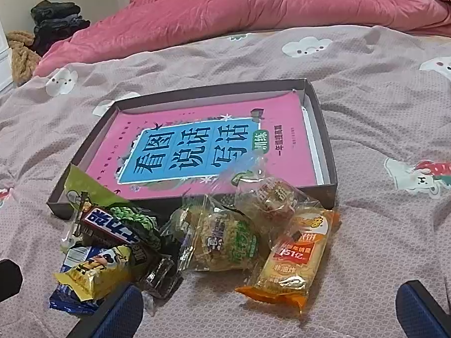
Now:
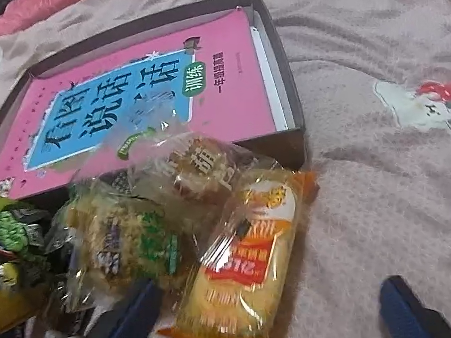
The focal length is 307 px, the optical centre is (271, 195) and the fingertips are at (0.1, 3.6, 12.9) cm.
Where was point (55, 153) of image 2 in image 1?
[147, 175]
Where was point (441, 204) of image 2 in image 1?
[417, 238]
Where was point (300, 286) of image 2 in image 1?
[325, 276]
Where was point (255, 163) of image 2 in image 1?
[308, 200]
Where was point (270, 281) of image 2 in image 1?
[310, 265]
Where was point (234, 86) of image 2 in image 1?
[290, 152]
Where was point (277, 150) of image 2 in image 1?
[319, 195]
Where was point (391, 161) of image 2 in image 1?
[388, 210]
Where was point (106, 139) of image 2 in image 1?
[194, 174]
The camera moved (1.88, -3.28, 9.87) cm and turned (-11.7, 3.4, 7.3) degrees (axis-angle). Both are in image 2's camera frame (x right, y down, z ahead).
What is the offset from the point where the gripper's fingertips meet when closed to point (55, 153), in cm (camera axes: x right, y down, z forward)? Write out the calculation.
Same point in image 1: (147, 175)
Lens distortion: too large to triangulate
Estimated depth ≈ 21.2 cm
Right of the camera ≈ -18.4 cm
Down from the camera ≈ -3.6 cm
Offset = (right, down, depth) − fingertips = (-18.4, -3.6, 21.2) − (0.1, 3.6, 12.9) = (-18.5, -7.2, 8.3) cm
Would the fingertips close on that exact spot? no
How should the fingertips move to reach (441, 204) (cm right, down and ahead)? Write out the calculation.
Same point in image 1: (417, 238)
Lens distortion: significant, but it mostly cancels in the depth
Without the rotation = (417, 238) rotated by (11.7, -3.4, -7.3) degrees = (395, 158)
Disparity in x = 395 − 441 = -46 px
Pixels from centre = 395 − 271 = 124 px
Depth = (focal length × move right − pixels from centre × move ahead) / disparity = (307 × 1.88 − 124 × 9.87) / (-46) = (577.16 − 1223.88) / (-46) = -646.72 / (-46) = 14.1 cm
Right of the camera ≈ 8.9 cm
Down from the camera ≈ 0.5 cm
Offset = (right, down, depth) − fingertips = (8.9, 0.5, 14.1) − (0.1, 3.6, 12.9) = (8.8, -3.1, 1.2) cm
Would the fingertips close on that exact spot? no
